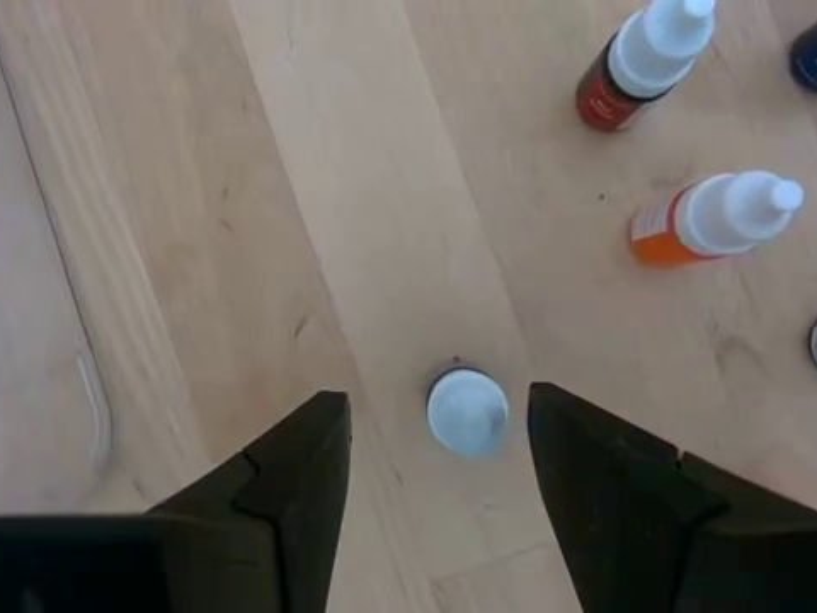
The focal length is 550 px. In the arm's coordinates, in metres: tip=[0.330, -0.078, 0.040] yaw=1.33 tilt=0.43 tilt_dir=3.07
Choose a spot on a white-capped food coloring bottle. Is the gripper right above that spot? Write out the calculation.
White-capped food coloring bottle: pixel (468, 409)
Where the gripper would land: (439, 400)
Offset right in the image ≈ 0.006 m
Offset up in the image ≈ -0.002 m
Image right, in the arm's axes = (cos(yaw), sin(yaw)) = (cos(1.33), sin(1.33)) = (0.238, 0.971)
Image up, in the arm's axes = (-sin(yaw), cos(yaw)) = (-0.971, 0.238)
Move = offset right * image right + offset up * image up = 0.006 * (0.238, 0.971) + (-0.002) * (-0.971, 0.238) = (0.003, 0.005) m
Goal = tip + move = (0.330, -0.078) + (0.003, 0.005) = (0.333, -0.073) m
Length of the move = sqrt(0.003^2 + 0.005^2) = 0.006 m
Lined up (within 0.02 m)? 0.006 < 0.02, so yes
